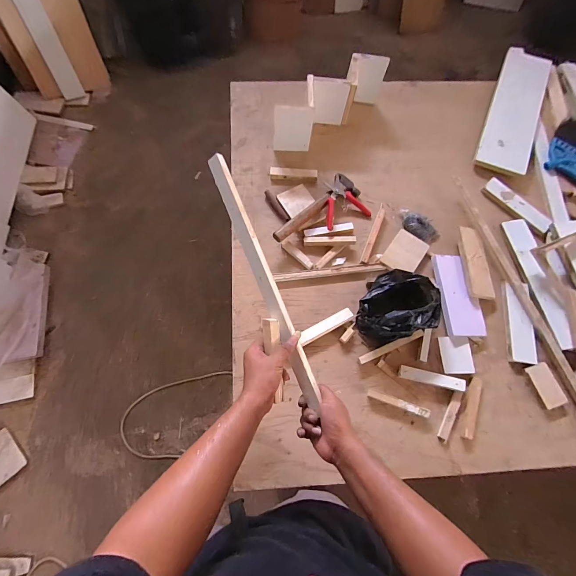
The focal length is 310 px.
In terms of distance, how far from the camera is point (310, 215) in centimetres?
84.9

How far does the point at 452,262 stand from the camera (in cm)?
83.4

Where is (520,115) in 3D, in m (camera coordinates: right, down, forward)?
(0.712, -0.531, 0.988)

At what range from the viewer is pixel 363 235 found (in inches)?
34.40

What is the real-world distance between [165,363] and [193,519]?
1.169m

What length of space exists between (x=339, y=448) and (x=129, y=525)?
0.980 ft

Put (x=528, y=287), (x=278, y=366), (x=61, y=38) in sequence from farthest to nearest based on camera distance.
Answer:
(x=61, y=38)
(x=528, y=287)
(x=278, y=366)

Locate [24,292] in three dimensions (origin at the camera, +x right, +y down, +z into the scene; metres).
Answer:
(-1.148, 0.020, 1.324)

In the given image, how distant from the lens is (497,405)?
74.1 cm

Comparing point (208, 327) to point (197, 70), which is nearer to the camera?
point (208, 327)

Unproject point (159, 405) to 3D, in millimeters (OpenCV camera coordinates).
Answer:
(-560, 512, 1345)

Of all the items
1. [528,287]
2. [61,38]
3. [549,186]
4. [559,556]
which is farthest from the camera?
[61,38]

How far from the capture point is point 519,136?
0.955 meters

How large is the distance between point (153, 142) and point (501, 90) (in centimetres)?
168.8

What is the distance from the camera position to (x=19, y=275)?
4.407 ft

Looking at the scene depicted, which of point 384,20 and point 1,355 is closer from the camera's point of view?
point 1,355

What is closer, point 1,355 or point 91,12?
point 1,355

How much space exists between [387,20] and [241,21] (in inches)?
39.95

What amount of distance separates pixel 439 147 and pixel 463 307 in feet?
1.705

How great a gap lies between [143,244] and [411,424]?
145.8 centimetres

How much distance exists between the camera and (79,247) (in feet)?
5.038

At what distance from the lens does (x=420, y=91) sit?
1083 millimetres

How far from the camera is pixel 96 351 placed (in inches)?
55.12
